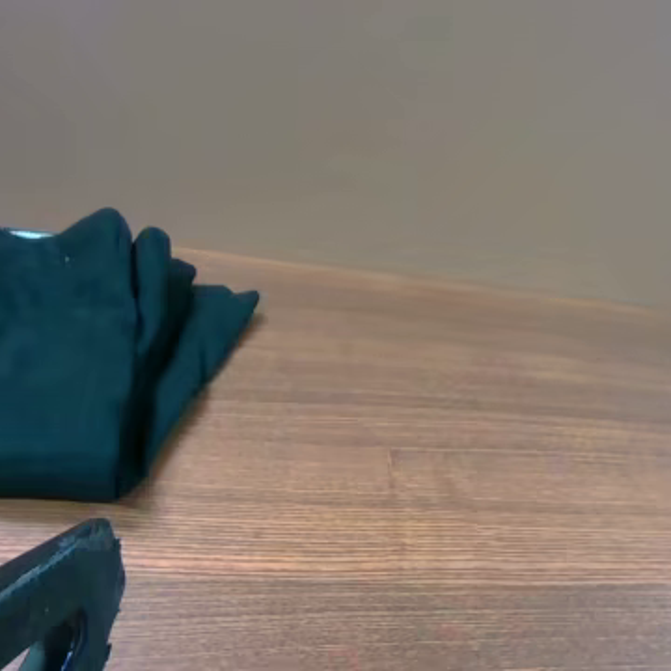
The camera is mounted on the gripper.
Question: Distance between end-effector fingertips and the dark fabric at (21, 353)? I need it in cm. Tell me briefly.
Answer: 32.4 centimetres, roughly.

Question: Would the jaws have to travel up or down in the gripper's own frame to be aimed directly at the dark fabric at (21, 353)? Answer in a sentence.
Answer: Shift down.

